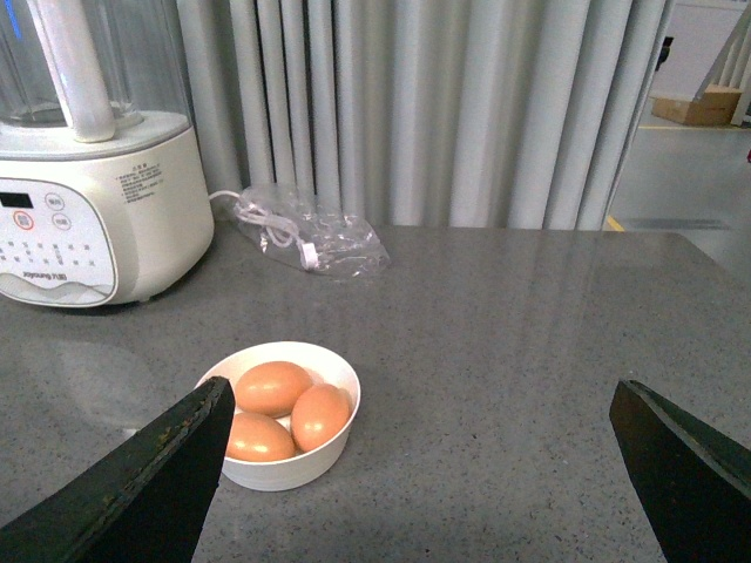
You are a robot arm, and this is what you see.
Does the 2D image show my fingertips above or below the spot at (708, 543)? above
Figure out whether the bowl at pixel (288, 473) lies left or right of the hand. left
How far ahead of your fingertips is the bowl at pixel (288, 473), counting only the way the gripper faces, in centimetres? roughly 12.1cm
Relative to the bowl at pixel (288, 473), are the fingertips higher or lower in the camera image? higher
